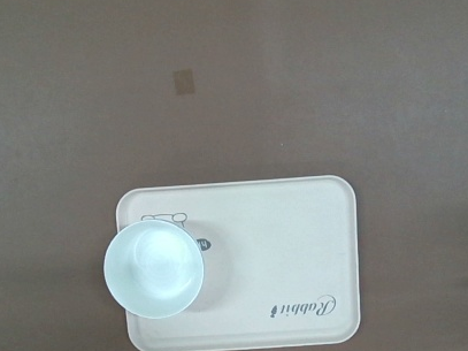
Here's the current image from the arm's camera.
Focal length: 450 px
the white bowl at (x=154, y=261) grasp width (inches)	4.6
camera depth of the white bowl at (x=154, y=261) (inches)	22.4
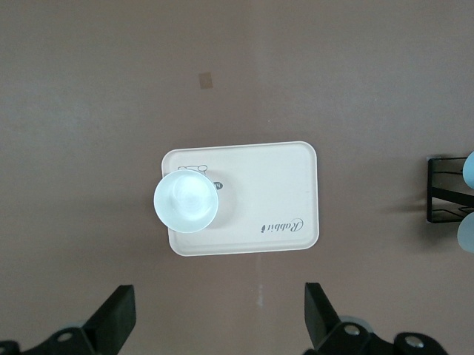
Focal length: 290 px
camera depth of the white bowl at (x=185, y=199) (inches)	22.4
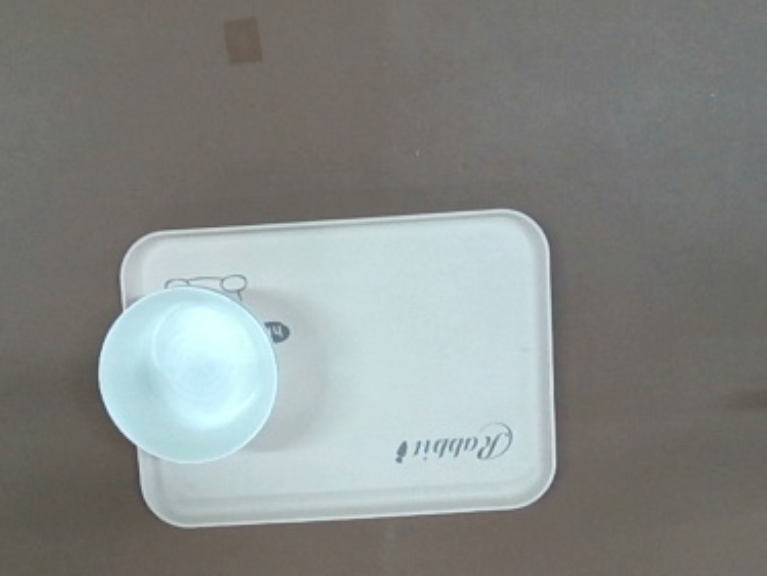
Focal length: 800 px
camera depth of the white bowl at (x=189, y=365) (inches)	22.4
